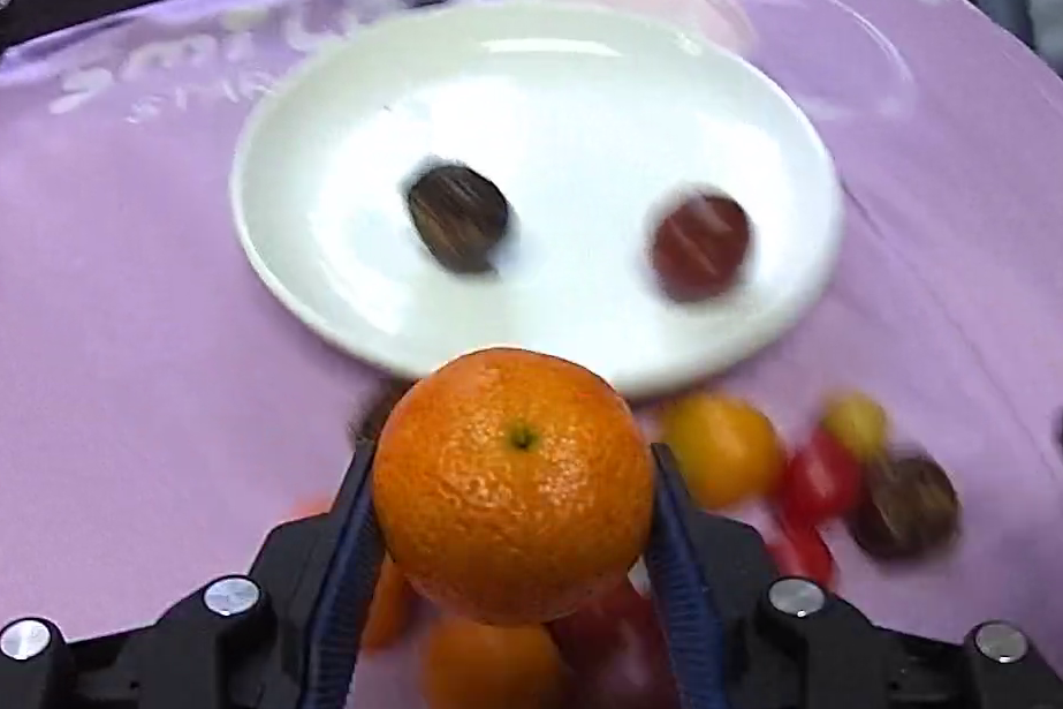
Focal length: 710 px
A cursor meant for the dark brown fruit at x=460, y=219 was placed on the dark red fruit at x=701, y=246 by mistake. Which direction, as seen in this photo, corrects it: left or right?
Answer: left
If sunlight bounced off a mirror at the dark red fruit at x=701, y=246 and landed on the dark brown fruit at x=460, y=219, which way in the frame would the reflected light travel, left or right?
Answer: left
